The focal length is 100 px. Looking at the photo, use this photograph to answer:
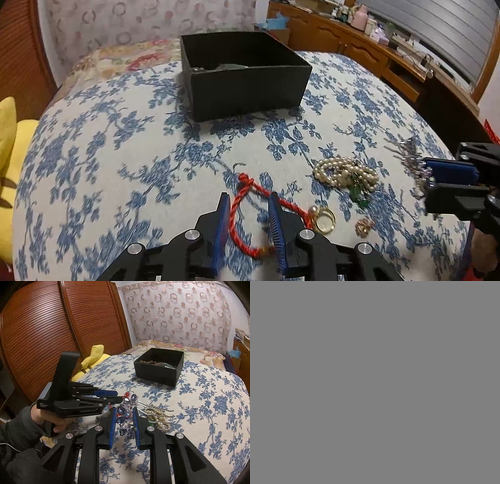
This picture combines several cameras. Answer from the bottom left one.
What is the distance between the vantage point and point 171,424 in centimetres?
16.2

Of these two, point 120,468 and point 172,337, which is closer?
point 120,468

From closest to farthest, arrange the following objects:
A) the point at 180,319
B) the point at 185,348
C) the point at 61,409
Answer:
the point at 61,409
the point at 185,348
the point at 180,319

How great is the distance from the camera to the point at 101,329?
3.128 ft

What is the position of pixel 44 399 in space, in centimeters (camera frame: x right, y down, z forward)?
(-12.8, 2.1, 11.3)

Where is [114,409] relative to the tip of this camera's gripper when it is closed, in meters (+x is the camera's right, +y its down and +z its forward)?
(-0.013, -0.008, -0.015)

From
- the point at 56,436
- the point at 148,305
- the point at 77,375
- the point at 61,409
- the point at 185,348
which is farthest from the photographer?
the point at 148,305

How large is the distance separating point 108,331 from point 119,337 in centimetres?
22.6

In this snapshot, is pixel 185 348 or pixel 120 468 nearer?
pixel 120 468

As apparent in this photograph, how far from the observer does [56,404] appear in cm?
12.0

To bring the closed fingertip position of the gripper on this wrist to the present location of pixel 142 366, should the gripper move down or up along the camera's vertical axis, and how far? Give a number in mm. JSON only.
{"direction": "up", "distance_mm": 92}

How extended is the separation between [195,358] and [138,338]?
1.633 m

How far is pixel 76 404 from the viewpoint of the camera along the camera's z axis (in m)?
0.139

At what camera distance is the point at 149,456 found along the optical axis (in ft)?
0.419

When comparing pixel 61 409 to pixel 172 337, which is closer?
pixel 61 409

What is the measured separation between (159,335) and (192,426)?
214.7 centimetres

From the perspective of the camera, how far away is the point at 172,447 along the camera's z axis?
61mm

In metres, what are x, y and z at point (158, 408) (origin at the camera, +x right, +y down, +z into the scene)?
(0.074, 0.048, 0.199)

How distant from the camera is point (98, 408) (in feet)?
0.490

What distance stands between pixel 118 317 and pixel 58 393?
1372mm

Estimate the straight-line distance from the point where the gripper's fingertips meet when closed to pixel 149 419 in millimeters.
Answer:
77

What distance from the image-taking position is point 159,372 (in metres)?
0.235

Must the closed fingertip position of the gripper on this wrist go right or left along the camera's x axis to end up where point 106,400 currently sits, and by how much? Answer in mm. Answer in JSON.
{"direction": "left", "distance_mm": 36}

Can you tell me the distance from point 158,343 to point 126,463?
4.726 ft

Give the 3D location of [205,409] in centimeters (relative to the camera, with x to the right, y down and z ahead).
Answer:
(18.1, 5.2, 15.5)

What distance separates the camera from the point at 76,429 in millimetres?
203

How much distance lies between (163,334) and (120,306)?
1160mm
